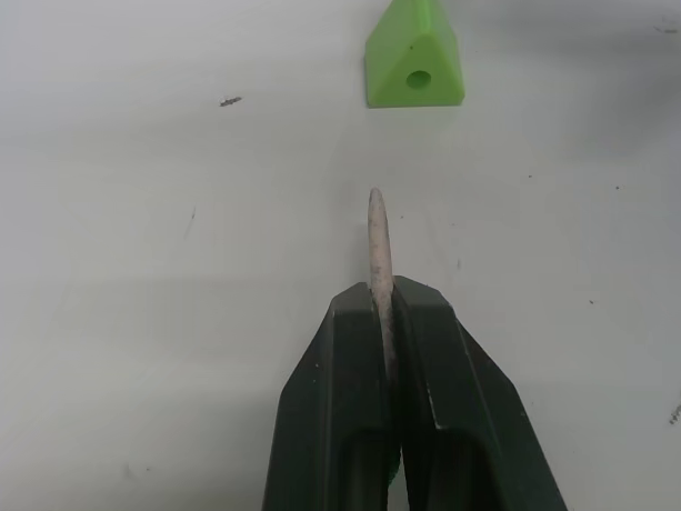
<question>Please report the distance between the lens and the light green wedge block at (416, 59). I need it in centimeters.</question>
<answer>About 12.8cm.</answer>
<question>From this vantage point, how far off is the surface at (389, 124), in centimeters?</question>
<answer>It's 13.7cm away.</answer>
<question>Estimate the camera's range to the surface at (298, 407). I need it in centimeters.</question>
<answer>About 6.4cm from the camera.</answer>
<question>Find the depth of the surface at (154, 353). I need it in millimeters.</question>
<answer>Roughly 106mm from the viewpoint.</answer>
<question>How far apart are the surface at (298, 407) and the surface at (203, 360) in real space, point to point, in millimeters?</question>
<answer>About 48mm apart.</answer>
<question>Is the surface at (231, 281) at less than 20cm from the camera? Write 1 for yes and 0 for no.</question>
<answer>1</answer>
